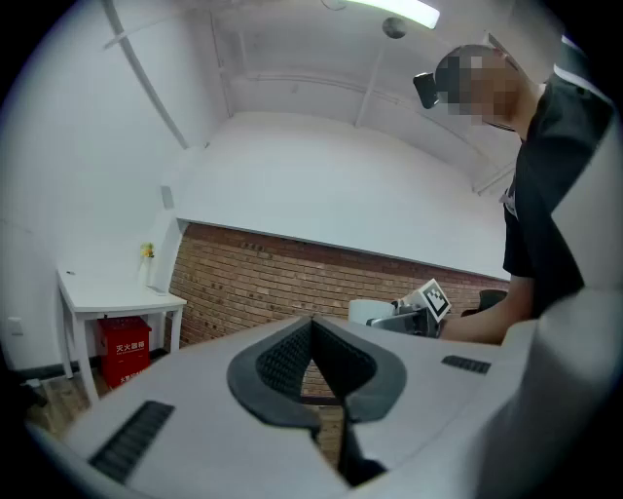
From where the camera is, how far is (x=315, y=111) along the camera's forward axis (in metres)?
1.491

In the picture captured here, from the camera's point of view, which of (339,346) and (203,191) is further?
(203,191)

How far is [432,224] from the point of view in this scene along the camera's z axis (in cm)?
126.4

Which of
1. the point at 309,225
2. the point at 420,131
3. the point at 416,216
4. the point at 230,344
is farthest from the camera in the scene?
the point at 420,131

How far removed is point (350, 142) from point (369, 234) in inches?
44.27

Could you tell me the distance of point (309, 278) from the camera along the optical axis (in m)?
1.206

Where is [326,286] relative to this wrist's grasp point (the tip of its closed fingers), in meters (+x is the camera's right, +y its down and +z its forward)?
(0.117, 0.266, 1.090)

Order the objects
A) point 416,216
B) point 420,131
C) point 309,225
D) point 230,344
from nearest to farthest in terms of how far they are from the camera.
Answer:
point 230,344 → point 309,225 → point 416,216 → point 420,131

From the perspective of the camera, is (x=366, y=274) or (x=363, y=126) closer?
(x=366, y=274)

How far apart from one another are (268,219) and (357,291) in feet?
3.154

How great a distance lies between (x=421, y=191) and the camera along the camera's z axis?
53.47 inches

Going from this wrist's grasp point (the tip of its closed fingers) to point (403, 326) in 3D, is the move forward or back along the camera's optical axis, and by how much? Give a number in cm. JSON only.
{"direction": "forward", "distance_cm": 7.8}

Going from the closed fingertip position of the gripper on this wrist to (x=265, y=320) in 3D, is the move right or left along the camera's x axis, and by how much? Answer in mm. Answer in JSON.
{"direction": "left", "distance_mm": 383}

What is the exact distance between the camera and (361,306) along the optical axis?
218 millimetres

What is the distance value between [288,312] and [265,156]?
1479mm

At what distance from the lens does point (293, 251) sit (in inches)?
49.36

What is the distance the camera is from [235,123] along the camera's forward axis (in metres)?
1.438

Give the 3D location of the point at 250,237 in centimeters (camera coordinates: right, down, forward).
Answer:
(-54.6, -9.4, 125.9)

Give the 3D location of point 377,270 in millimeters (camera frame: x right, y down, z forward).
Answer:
(595, 206, 1262)

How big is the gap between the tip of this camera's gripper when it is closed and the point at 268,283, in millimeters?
1147

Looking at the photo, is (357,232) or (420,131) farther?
(420,131)

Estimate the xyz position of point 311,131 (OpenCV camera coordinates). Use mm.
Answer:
(4, -1360, 1449)

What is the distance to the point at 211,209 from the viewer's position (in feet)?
3.728

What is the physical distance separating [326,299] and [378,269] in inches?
21.40

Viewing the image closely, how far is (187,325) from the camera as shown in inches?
39.53

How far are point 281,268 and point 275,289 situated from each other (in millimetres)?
184

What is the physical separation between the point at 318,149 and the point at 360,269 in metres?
1.276
